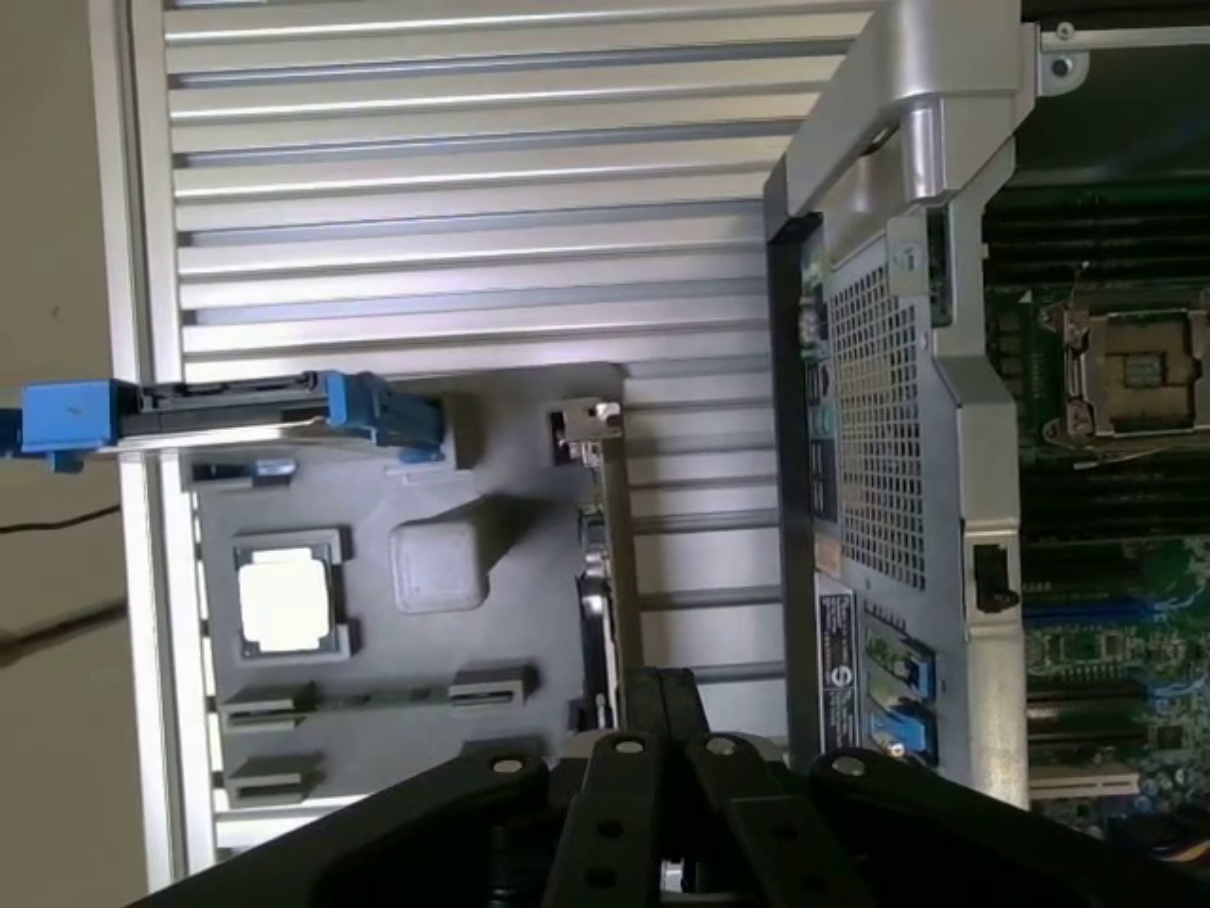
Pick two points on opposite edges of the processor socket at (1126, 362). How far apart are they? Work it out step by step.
Actual span ≈ 7.3 cm
Endpoints: (1125, 297), (1128, 448)
Span in pixels = √((1128 − 1125)² + (448 − 297)²) = 151 px
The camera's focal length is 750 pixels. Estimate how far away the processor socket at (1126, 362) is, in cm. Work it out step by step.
Distance from the camera = focal length × actual span ÷ span in pixels = 750 × 7.3 ÷ 151 = 36.3 cm
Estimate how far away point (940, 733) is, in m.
0.230
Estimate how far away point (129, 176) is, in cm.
38.0
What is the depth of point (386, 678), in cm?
37.3
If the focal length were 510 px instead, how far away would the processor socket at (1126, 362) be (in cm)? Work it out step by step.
Distance from the camera = focal length × actual span ÷ span in pixels = 510 × 7.3 ÷ 151 = 24.7 cm
